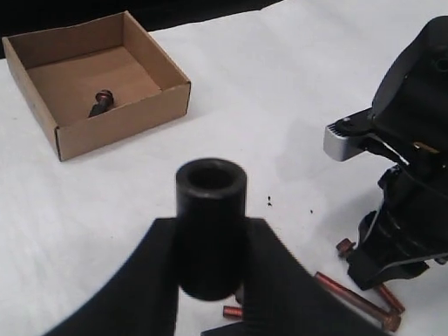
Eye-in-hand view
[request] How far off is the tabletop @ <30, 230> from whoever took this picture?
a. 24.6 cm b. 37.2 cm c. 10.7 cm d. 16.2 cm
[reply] b. 37.2 cm
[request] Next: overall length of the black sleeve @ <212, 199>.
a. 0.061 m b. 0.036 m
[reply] b. 0.036 m
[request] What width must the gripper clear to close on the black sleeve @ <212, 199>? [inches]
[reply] 0.7 in
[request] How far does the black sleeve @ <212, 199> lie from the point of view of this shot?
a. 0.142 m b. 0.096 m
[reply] b. 0.096 m
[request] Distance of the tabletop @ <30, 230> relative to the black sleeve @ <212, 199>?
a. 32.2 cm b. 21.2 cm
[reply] a. 32.2 cm
